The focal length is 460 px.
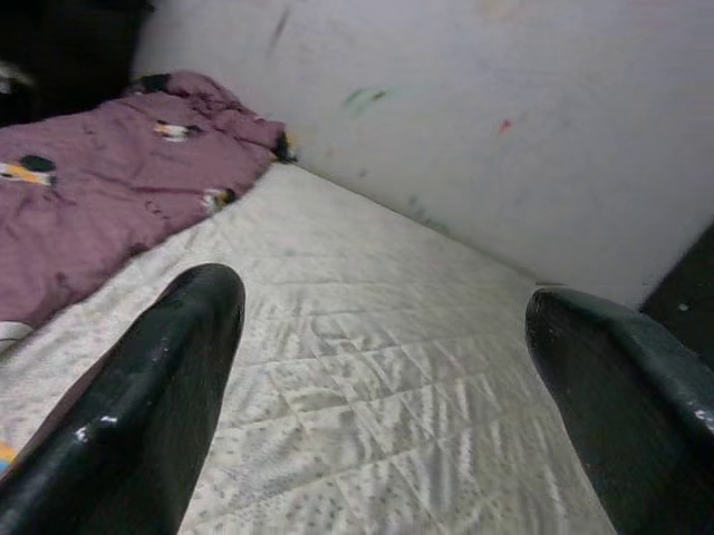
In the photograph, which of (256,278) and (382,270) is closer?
(256,278)

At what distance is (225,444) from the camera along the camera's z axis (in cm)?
51.2

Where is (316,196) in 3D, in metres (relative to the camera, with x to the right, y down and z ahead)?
(-0.122, -0.204, 1.266)

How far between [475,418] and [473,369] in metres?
0.135

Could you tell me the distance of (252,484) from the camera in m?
0.484

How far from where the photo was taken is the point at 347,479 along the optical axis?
53.8cm

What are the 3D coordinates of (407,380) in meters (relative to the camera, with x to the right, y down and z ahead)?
(0.079, 0.183, 0.747)

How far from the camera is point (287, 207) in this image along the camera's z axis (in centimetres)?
112.4

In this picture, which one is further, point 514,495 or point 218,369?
point 514,495

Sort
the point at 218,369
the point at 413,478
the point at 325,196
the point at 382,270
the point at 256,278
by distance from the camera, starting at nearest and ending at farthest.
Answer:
the point at 218,369 → the point at 413,478 → the point at 256,278 → the point at 382,270 → the point at 325,196

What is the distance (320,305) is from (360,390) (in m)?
0.198

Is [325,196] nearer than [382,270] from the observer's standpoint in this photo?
No

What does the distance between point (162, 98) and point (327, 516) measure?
117.4 centimetres

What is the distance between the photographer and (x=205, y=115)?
4.185 feet

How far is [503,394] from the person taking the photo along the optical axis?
2.739ft

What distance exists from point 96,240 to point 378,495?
1.764 feet

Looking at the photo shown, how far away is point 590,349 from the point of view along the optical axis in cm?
7.7

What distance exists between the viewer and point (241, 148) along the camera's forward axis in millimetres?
1225

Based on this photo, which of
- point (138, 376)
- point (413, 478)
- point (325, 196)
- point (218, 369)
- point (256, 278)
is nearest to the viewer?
point (138, 376)

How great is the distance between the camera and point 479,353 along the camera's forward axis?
3.012 feet

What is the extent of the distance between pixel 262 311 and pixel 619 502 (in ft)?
2.293

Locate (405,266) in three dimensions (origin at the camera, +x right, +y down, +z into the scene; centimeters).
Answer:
(11.3, -0.7, 112.5)

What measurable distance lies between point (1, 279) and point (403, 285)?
0.720 m
